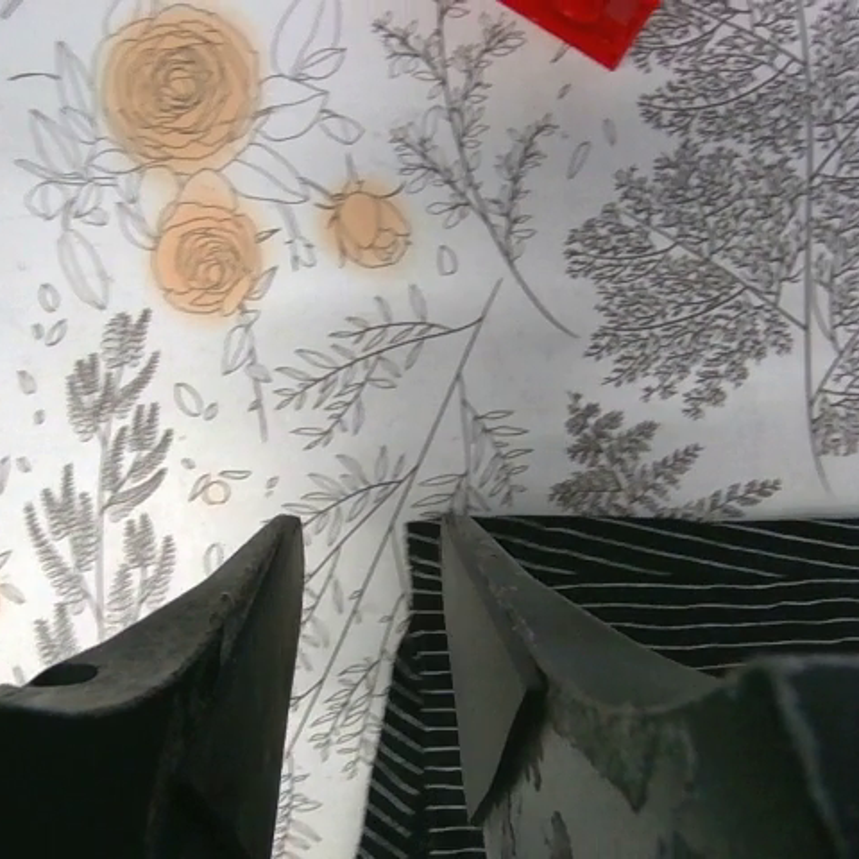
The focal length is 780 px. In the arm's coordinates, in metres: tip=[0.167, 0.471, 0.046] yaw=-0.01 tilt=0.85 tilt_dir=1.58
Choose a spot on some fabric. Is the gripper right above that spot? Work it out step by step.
Fabric: pixel (732, 591)
Going straight down, the gripper lands at: (377, 510)
Offset right in the image ≈ 0.085 m
Offset up in the image ≈ -0.019 m
Image right, in the arm's axes = (cos(yaw), sin(yaw)) = (cos(-0.01), sin(-0.01)) = (1.000, -0.010)
Image up, in the arm's axes = (-sin(yaw), cos(yaw)) = (0.010, 1.000)
Move = offset right × image right + offset up × image up = 0.085 × (1.000, -0.010) + (-0.019) × (0.010, 1.000) = (0.085, -0.020) m
Target = tip + move = (0.167, 0.471) + (0.085, -0.020) = (0.252, 0.451) m
Distance to move = √(0.085² + (-0.020)²) = 0.087 m
Lined up (within 0.02 m)? 0.087 ≥ 0.02, so no
